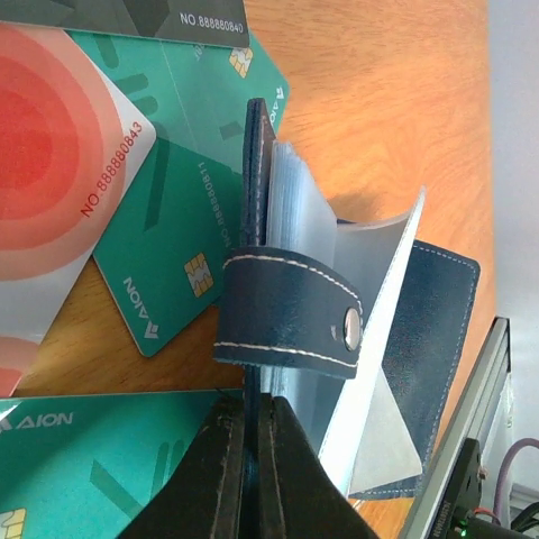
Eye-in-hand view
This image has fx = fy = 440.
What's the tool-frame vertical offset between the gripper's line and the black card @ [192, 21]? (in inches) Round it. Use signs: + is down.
-3

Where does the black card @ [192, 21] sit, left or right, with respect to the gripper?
left

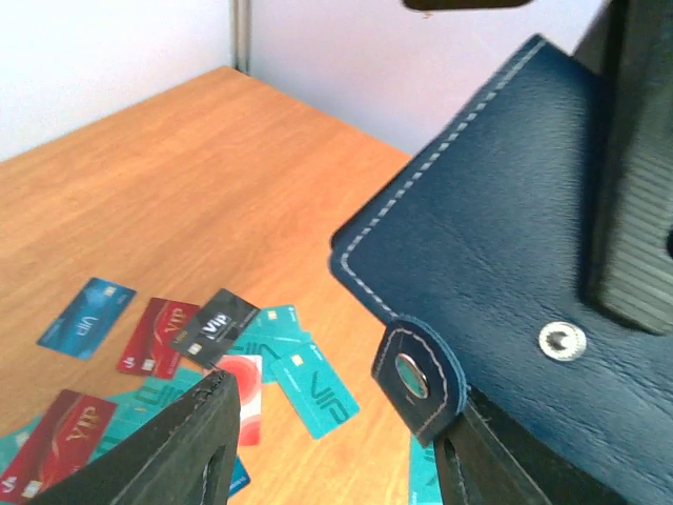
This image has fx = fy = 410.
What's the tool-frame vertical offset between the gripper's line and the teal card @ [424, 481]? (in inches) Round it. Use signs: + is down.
11

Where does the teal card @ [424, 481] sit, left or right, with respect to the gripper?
right

